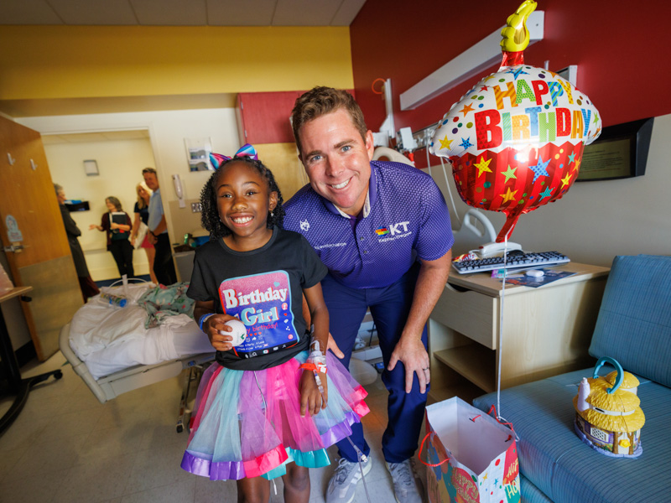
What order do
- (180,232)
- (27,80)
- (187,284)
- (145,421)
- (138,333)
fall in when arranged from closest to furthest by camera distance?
1. (138,333)
2. (145,421)
3. (187,284)
4. (27,80)
5. (180,232)

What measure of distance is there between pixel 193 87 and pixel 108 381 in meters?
2.66

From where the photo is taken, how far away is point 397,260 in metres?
1.18

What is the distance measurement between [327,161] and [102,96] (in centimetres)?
304

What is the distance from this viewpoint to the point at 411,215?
1118 millimetres

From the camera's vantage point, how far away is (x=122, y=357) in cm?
149

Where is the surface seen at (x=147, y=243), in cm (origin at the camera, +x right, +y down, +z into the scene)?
(-298, -13, 529)

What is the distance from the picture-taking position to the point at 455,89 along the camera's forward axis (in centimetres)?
195

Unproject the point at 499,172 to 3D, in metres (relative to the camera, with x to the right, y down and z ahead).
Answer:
(0.40, -0.19, 0.81)

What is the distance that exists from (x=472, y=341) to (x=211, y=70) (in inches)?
125

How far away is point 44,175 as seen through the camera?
3223 millimetres

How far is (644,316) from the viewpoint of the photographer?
100 cm

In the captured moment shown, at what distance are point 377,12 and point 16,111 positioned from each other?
11.3ft

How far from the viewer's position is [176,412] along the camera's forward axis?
6.33 ft

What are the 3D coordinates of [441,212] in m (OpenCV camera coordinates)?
(0.36, -0.13, 1.13)

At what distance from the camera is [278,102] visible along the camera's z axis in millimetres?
3307

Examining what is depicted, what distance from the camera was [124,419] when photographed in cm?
189

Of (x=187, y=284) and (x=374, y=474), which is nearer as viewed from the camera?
(x=374, y=474)

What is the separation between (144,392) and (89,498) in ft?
2.91

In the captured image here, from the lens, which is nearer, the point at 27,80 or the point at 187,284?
the point at 187,284

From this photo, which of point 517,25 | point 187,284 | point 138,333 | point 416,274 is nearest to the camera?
point 517,25

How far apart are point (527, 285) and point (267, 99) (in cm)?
296

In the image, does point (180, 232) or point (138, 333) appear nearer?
point (138, 333)
